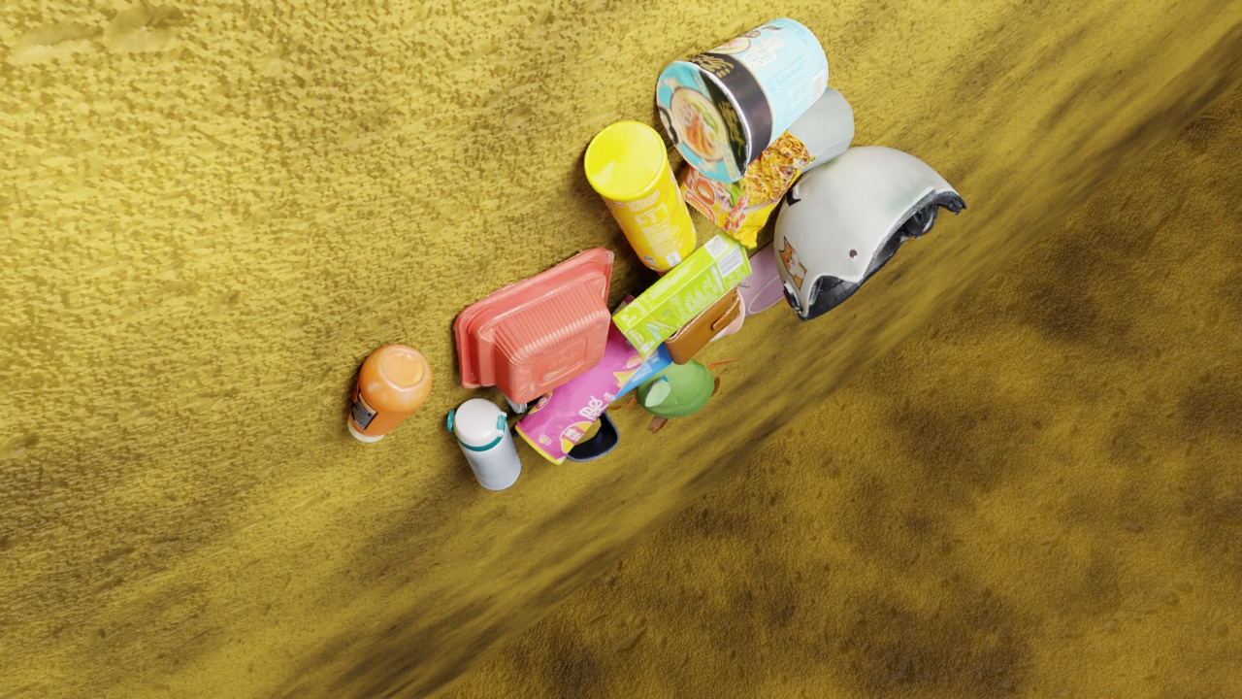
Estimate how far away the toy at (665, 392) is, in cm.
143.0
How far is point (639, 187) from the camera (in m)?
0.815
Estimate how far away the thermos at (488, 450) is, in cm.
115.2
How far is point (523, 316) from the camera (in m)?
0.912
